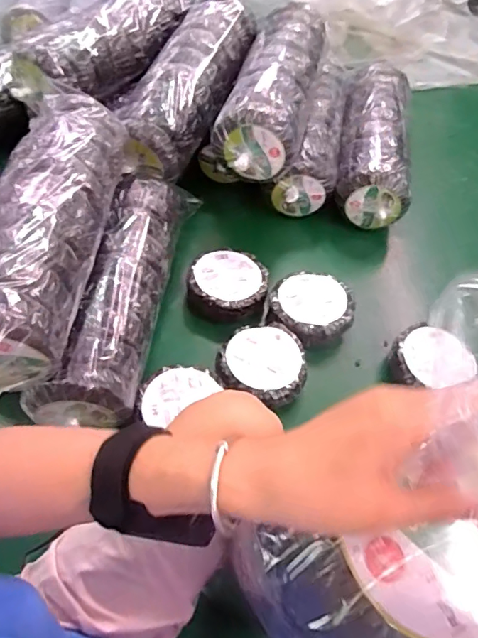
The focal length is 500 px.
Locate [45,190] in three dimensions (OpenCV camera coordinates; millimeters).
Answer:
(-330, -220, 854)

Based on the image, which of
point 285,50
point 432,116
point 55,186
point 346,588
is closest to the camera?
point 346,588

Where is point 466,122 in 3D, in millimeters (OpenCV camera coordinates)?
(768, -663, 1666)

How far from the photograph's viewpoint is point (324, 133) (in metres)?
1.300

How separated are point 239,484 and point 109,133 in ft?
3.045

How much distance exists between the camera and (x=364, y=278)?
129.1 centimetres

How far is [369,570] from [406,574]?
0.075 feet

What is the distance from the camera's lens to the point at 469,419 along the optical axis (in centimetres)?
25.0

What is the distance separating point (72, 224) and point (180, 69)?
57.4 cm

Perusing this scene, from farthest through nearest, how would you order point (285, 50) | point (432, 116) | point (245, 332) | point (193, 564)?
point (432, 116) > point (285, 50) > point (245, 332) > point (193, 564)

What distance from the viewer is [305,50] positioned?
1222mm

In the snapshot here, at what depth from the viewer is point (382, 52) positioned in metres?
1.828

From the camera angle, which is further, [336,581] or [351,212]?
[351,212]

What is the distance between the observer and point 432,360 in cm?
25.3

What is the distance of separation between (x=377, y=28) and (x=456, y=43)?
1.157 ft

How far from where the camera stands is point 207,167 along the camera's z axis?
52.41 inches

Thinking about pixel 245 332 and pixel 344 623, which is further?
pixel 245 332

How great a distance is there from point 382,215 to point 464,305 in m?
1.064

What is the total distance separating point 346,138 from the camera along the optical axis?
4.429 ft

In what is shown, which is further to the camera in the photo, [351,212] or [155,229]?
[351,212]

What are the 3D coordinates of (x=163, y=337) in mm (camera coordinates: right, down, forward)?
(-169, 41, 1115)

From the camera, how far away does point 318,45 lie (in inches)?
51.19

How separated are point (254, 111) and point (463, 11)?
1715 mm
